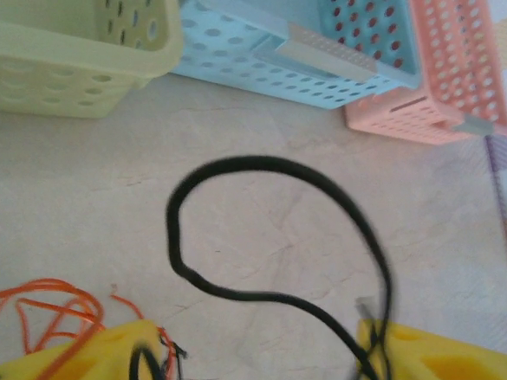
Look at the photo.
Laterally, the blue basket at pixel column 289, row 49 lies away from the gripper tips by 0.7 in to the right.
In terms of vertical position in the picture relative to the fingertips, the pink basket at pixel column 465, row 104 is further up.
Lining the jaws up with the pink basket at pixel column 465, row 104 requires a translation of 10.3 in to the right and 0.3 in up.
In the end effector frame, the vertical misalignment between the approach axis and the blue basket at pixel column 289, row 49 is 2.7 in up.
